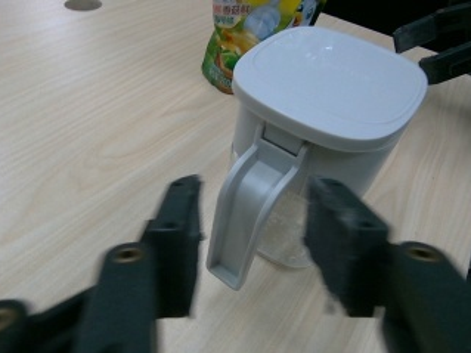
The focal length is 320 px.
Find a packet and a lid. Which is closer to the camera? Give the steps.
Packet: at (248, 19), depth ≈ 27.8 cm
Lid: at (325, 84), depth ≈ 13.1 cm
Compare the depths: 13.1 < 27.8
Closer: lid
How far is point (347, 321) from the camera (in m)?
0.18
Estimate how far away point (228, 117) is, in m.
0.30
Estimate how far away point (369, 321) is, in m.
0.18
